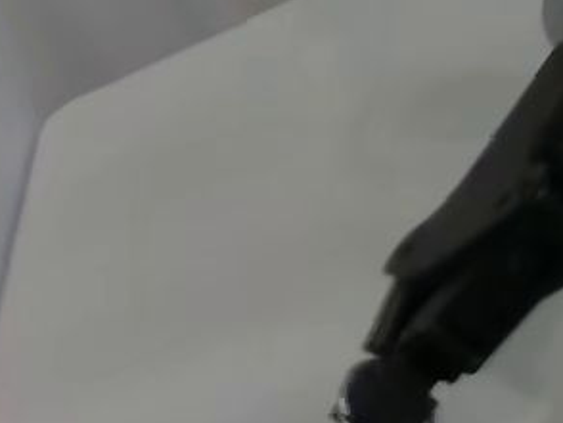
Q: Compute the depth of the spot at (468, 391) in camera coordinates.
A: 46.7 centimetres
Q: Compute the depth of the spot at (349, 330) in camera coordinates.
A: 52.6 centimetres
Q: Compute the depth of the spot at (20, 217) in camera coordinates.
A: 71.6 centimetres
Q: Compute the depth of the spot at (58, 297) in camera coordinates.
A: 64.4 centimetres
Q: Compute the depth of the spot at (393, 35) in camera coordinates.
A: 67.9 centimetres
